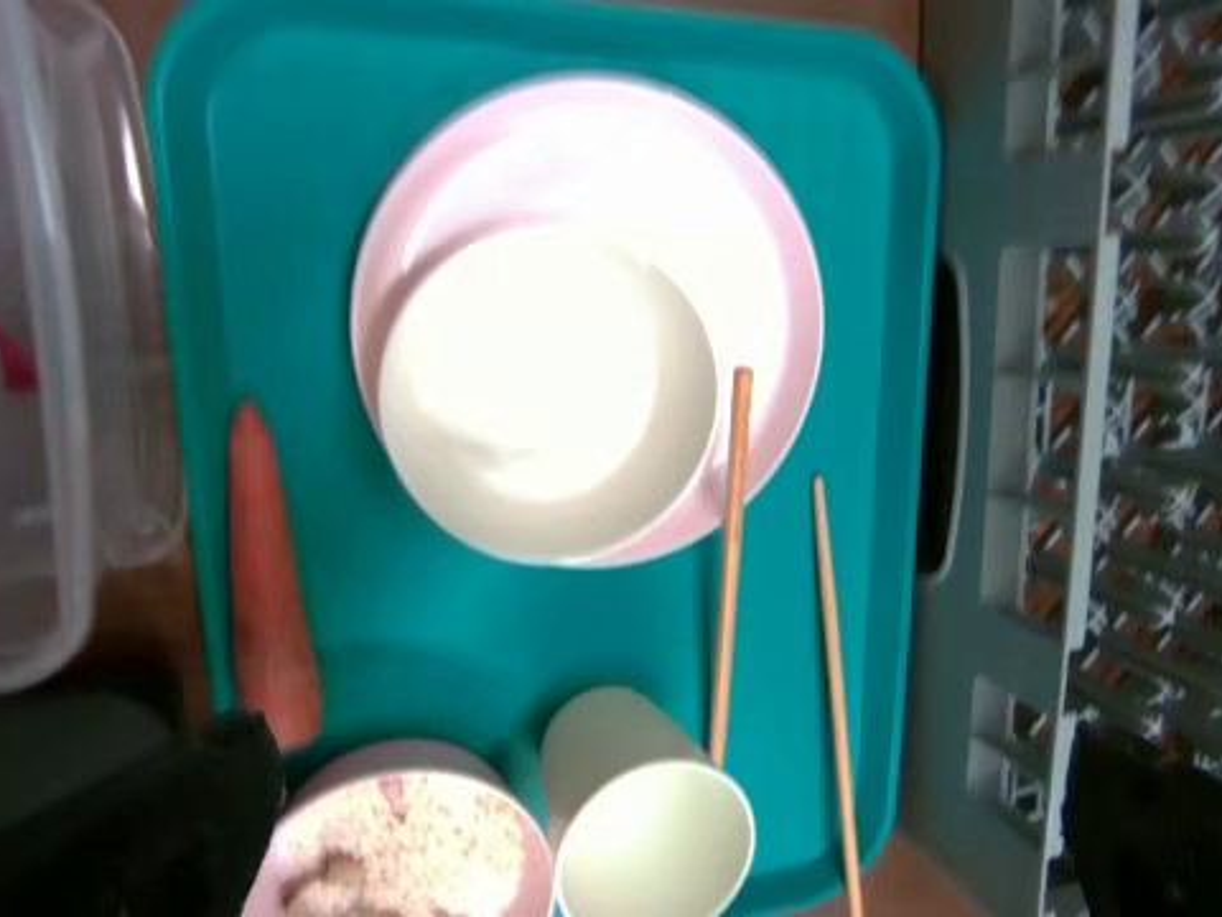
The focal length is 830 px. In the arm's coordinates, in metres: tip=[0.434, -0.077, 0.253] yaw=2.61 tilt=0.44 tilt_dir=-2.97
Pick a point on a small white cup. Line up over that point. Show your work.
Small white cup: at (653, 826)
Spot straight below the gripper: (457, 440)
Error right in the picture ≈ 0.068 m
Error up in the picture ≈ -0.156 m
Picture right, in the arm's axes = (cos(yaw), sin(yaw)) = (cos(2.61), sin(2.61)) = (-0.862, 0.507)
Picture up, in the arm's axes = (-sin(yaw), cos(yaw)) = (-0.507, -0.862)
Move = error right · picture right + error up · picture up = 0.068 · (-0.862, 0.507) + (-0.156) · (-0.507, -0.862) = (0.020, 0.169) m
Target = tip + move = (0.434, -0.077) + (0.020, 0.169) = (0.454, 0.092) m
Length of the move = √(0.020² + 0.169²) = 0.170 m
Lined up already (within 0.02 m)? 0.170 ≥ 0.02, so no
